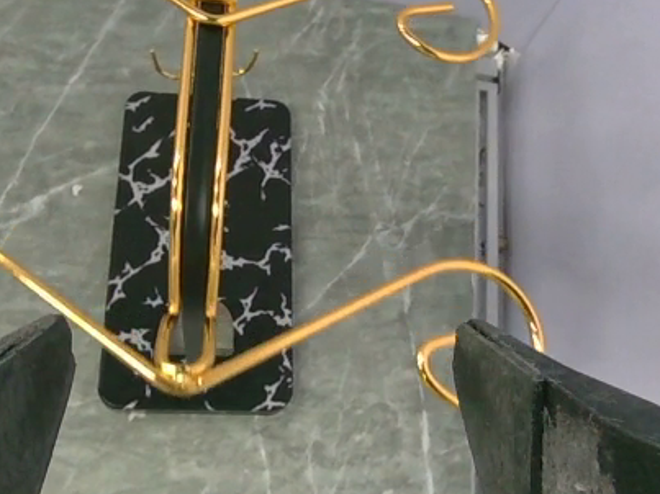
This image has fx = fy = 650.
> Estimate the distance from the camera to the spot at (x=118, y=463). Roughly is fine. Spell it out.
Forty-five centimetres
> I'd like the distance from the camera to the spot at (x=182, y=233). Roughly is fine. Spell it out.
Twenty-three centimetres
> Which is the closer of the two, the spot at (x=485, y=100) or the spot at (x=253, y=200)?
The spot at (x=253, y=200)
